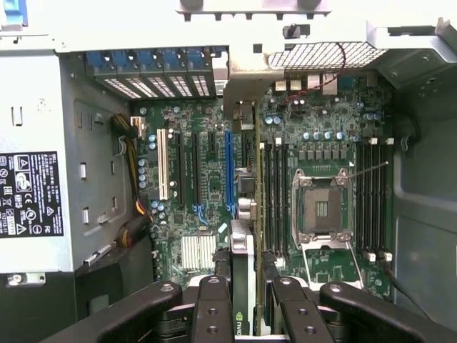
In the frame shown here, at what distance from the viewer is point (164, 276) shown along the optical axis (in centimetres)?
35.9

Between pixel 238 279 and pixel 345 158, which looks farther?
pixel 345 158

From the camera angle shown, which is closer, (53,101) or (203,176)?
(53,101)

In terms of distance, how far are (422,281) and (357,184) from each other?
12.6 centimetres

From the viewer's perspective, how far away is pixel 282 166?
0.35 m

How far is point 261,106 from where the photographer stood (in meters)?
0.35

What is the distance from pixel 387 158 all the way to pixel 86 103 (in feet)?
1.12

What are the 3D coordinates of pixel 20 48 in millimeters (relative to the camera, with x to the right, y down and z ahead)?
(-149, -90, 199)

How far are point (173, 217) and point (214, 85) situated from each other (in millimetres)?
168

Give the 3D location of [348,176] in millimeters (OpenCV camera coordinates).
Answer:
(149, 1, 348)

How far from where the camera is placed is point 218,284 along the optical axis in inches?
4.16

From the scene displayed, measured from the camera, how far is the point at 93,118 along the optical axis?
25.4cm

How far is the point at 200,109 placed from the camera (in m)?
0.35

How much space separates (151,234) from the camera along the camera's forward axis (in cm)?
34.9

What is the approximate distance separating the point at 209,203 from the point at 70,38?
0.22 meters

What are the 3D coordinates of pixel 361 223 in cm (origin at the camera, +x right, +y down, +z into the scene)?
(17.0, 6.1, 35.4)

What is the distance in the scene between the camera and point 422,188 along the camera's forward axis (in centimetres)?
30.7

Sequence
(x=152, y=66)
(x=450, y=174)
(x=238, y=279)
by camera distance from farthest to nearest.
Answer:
(x=450, y=174) → (x=152, y=66) → (x=238, y=279)

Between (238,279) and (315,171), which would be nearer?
(238,279)

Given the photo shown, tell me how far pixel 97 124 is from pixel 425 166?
1.117ft

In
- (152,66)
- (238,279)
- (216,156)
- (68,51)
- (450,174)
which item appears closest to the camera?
(238,279)

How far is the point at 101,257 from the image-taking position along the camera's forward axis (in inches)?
9.93

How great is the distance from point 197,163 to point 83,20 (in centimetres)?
23.6
